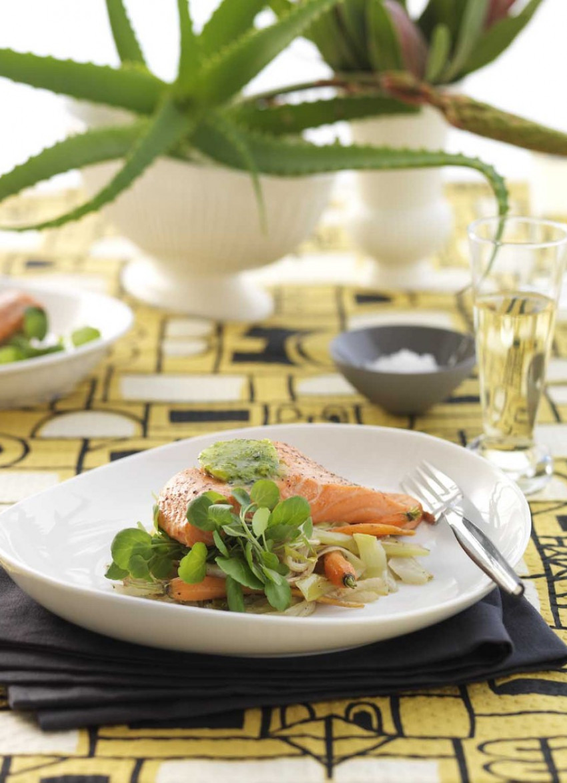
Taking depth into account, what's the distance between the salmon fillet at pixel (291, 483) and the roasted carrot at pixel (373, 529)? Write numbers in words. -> Two inches.
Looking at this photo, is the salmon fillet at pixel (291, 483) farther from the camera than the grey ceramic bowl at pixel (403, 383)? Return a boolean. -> False
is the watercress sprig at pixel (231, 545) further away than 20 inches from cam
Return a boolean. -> True
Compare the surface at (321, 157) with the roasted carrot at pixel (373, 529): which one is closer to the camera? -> The roasted carrot at pixel (373, 529).
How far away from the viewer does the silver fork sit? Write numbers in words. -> Thirty-five inches.
